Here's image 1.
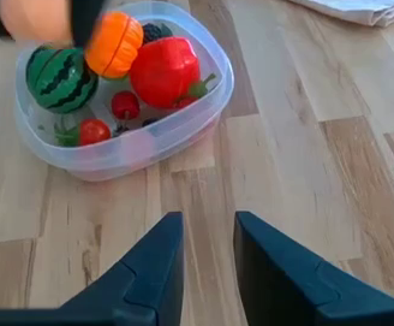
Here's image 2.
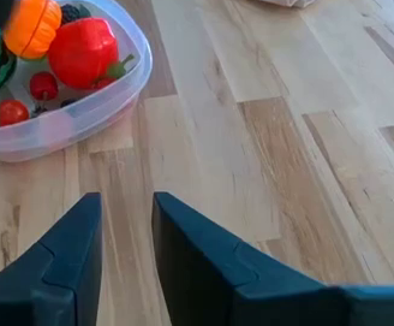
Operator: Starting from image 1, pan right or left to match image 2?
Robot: right
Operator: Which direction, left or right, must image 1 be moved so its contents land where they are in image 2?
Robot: left
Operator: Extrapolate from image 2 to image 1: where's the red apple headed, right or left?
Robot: right
